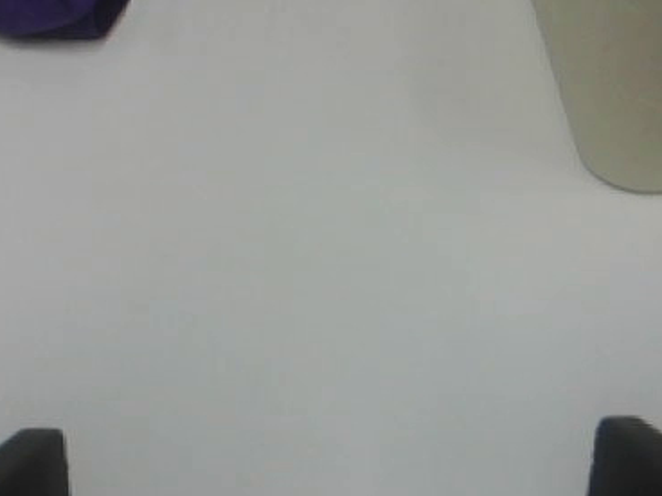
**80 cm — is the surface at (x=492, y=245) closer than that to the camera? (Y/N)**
Y.

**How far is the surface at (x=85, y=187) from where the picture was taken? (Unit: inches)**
19.1 in.

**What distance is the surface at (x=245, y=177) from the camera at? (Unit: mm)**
489 mm.

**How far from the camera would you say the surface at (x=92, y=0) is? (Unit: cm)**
55.4 cm.

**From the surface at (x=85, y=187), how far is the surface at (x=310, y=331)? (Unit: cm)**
15.3 cm.

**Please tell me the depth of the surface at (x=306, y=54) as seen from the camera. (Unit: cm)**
55.1 cm.

